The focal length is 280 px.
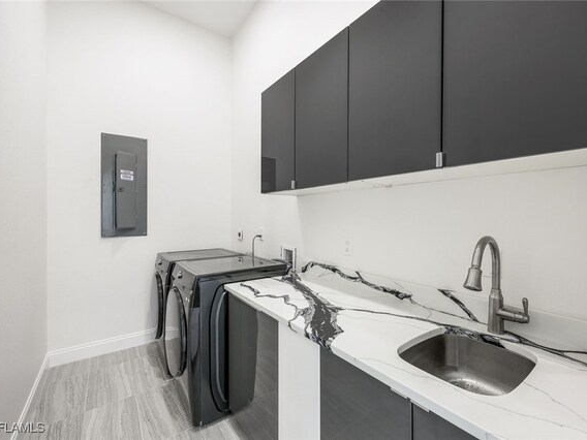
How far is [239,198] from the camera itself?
3076mm

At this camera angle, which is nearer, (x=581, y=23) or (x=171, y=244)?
(x=581, y=23)

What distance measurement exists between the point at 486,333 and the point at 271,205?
183 centimetres

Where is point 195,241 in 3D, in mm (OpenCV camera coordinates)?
(-1040, 227, 3049)

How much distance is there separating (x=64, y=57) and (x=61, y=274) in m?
1.82

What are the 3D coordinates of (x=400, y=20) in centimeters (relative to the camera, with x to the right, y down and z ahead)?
(40, -75, 103)

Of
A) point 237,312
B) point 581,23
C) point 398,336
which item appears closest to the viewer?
point 581,23

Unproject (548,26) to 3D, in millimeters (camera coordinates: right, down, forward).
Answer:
(643, -488, 682)

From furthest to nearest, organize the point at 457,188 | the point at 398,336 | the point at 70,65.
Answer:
the point at 70,65
the point at 457,188
the point at 398,336

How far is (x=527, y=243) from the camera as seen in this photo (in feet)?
3.30

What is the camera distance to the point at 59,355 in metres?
2.43

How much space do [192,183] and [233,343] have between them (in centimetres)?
190

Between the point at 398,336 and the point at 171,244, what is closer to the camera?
the point at 398,336

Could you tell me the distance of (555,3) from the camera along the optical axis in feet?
2.20

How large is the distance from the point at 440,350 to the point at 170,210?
2656mm

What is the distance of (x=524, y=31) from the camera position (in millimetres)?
722

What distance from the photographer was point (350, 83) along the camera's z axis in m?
1.27

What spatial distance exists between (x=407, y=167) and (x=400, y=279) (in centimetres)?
67

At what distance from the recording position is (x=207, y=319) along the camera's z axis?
1.68 m

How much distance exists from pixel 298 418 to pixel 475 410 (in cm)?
75

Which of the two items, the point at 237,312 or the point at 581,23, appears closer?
the point at 581,23

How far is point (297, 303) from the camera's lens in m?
1.41

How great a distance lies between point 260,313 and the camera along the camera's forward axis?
1417mm
